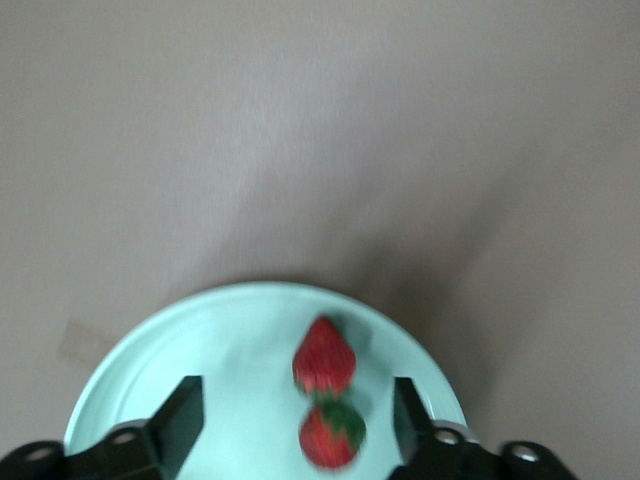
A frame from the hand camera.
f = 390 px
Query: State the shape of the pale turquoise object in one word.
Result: Round
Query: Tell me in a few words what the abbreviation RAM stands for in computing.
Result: Random access memory
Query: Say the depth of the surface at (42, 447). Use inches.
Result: 4.0
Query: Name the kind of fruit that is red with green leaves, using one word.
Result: Strawberry
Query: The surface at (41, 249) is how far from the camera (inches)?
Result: 7.8
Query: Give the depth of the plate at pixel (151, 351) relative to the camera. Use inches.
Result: 7.5
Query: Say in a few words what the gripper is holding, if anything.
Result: Nothing, it's open
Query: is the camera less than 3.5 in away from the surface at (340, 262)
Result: no
